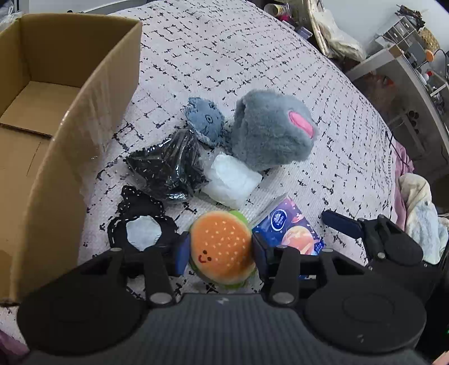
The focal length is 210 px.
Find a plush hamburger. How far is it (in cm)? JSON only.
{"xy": [222, 250], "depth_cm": 13.1}
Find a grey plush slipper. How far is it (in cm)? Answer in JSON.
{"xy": [272, 129], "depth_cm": 15.6}
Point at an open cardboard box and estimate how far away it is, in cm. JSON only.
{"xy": [84, 93], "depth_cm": 8.1}
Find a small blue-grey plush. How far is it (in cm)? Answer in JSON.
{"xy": [205, 118], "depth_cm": 19.6}
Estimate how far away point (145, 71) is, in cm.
21.9
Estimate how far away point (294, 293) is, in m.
0.062
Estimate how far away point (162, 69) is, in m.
0.229
